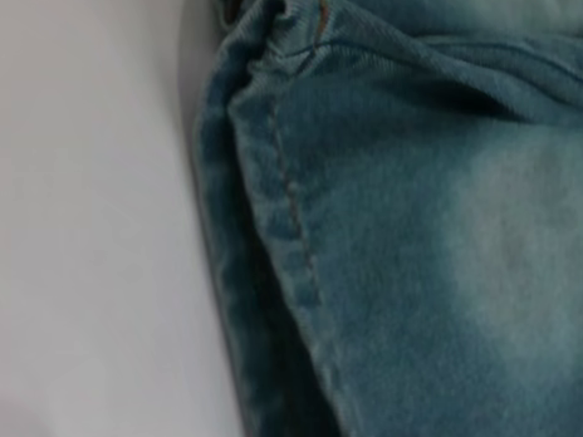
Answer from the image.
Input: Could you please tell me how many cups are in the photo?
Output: There are no cups in the photo.
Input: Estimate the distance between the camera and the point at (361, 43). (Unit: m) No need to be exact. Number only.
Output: 0.18
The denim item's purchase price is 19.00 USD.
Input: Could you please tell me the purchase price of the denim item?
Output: 19.00 USD
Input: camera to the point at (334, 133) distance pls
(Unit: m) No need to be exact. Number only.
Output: 0.19
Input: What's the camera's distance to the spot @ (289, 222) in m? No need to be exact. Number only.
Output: 0.18
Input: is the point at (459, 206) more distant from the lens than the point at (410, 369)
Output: yes
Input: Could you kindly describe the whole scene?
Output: This is a slightly blurry close-up of faded blue denim, with stitched seams and folds, filling the right side of the view. To its left is a plain, pale grey or white surface.
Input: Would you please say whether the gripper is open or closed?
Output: I can't tell, because no part of the gripper is clearly visible in this photo.
